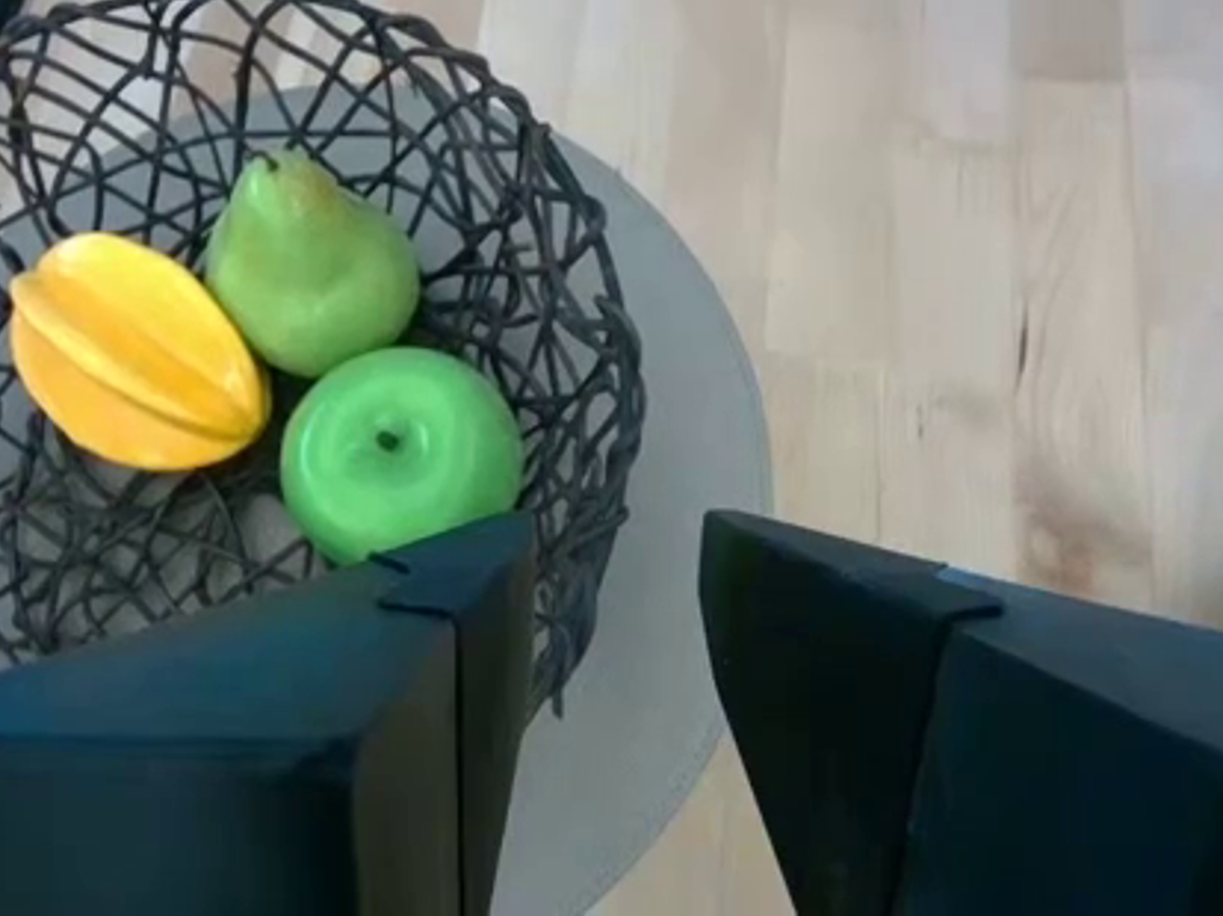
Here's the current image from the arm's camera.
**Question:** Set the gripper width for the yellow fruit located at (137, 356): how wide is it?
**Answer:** Maybe 4 inches.

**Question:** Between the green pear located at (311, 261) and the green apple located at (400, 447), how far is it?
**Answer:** roughly 3 inches

